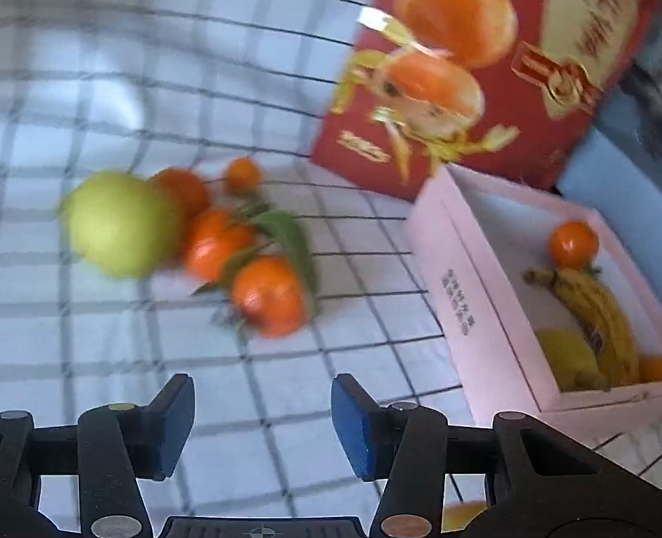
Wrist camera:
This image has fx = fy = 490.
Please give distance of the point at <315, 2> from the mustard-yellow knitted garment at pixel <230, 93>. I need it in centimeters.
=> not in frame
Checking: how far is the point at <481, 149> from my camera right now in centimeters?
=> 38.8 cm
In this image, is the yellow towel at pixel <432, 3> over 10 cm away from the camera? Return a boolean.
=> not in frame
